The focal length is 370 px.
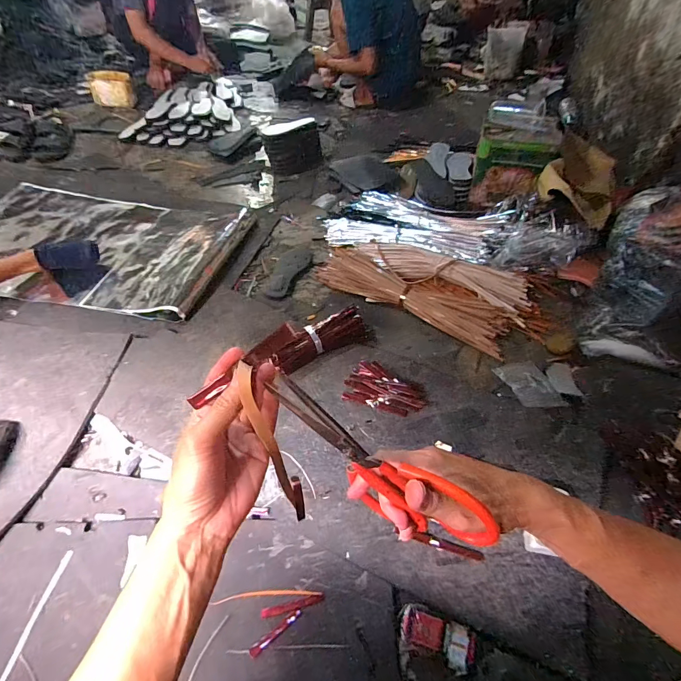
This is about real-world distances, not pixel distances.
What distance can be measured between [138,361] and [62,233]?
745mm

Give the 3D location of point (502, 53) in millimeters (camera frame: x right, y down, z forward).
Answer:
(801, -1413, 1830)

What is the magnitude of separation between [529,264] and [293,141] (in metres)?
1.01

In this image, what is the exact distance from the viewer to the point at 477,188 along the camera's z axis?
1.26 m

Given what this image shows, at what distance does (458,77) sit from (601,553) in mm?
2317

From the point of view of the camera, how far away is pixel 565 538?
311 mm

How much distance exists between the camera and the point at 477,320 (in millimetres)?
960

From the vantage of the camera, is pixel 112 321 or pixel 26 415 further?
pixel 112 321

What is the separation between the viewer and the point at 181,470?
0.898 feet

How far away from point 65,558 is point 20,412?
15.46 inches

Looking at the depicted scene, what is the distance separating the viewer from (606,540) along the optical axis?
0.30 metres

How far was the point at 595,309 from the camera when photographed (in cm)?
95.4

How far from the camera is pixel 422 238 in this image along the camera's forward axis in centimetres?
109.3

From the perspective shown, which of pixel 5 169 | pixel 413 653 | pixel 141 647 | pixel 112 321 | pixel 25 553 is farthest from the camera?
pixel 5 169

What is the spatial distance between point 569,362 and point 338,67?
1.55 meters

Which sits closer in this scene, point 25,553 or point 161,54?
point 25,553

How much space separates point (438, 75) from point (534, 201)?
4.881ft

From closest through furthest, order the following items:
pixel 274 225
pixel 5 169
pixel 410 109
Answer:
pixel 274 225, pixel 5 169, pixel 410 109

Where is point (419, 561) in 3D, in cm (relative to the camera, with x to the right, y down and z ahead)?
(13.3, 37.1, 62.2)

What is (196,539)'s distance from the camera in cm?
26.8

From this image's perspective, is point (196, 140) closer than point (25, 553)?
No

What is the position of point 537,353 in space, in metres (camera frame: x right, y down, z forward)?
(0.486, 0.031, 0.912)

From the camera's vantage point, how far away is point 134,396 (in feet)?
2.77
